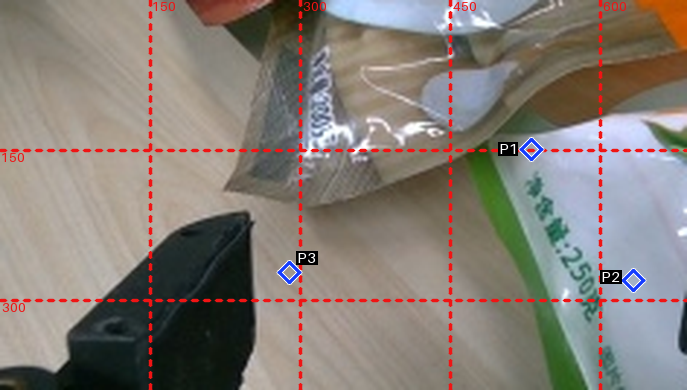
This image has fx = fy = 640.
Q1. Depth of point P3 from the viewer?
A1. approximately 18.0 cm

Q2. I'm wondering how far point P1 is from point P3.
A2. approximately 7.5 cm

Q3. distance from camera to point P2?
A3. approximately 12.0 cm

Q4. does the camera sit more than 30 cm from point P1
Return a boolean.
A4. false

